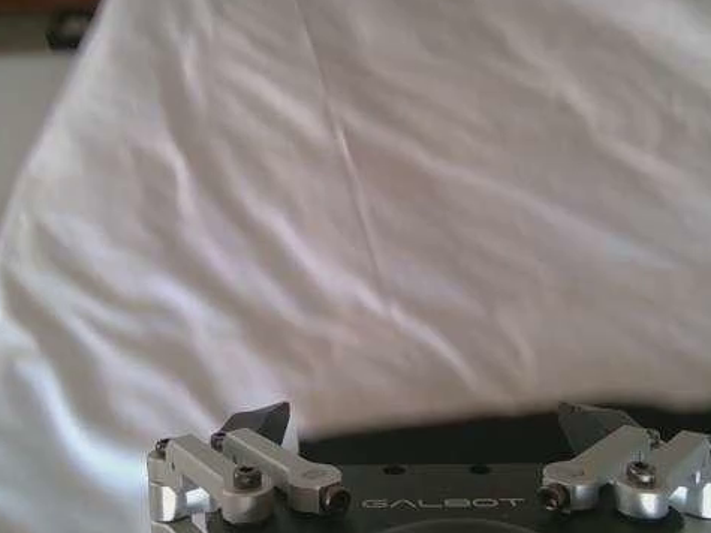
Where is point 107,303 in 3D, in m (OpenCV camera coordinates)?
(-0.226, 0.034, 0.550)

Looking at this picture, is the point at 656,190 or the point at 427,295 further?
the point at 656,190

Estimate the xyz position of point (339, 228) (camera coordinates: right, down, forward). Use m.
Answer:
(-0.017, -0.041, 0.639)

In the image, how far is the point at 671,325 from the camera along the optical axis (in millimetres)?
553

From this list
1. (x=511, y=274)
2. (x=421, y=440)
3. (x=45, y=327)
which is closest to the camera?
(x=421, y=440)

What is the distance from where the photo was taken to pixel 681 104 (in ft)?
2.956

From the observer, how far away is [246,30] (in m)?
1.061

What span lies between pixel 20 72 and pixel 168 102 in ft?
2.314

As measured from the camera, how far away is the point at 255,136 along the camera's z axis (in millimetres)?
795

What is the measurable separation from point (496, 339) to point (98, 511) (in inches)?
13.57

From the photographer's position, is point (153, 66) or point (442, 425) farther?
point (153, 66)

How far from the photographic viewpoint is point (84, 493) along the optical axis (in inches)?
16.22

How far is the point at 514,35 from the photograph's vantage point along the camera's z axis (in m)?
1.117

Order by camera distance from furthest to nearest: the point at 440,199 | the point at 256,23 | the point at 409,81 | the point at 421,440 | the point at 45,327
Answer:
1. the point at 256,23
2. the point at 409,81
3. the point at 440,199
4. the point at 45,327
5. the point at 421,440

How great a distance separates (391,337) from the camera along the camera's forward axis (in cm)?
53.1

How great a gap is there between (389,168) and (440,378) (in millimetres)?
325

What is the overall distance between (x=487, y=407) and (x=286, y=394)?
0.164 m

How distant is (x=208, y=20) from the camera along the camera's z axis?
3.670 ft

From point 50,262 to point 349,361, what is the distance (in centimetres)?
32.2

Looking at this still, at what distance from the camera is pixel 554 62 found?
1.005 metres

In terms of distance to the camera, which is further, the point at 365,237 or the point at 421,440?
the point at 365,237

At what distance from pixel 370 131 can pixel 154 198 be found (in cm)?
29.6

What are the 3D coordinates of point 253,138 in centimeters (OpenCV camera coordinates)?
(-13.3, -16.9, 79.2)
